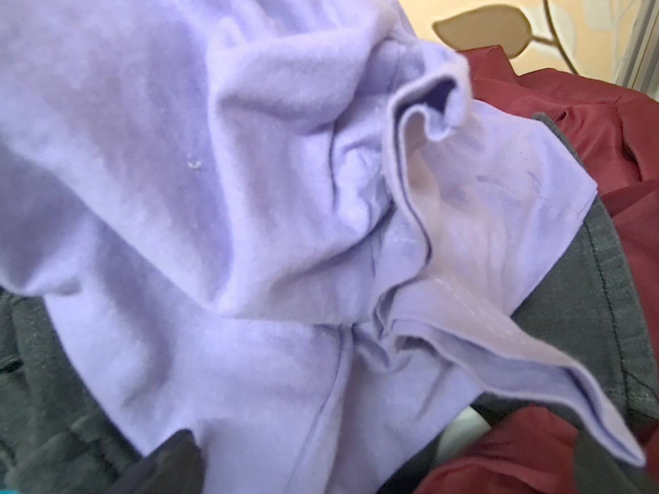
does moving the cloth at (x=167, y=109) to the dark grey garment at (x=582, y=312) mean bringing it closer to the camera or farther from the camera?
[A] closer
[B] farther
B
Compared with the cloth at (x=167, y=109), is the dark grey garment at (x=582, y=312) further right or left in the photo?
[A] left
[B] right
B
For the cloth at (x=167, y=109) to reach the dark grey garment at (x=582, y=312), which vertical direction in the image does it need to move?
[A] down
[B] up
A
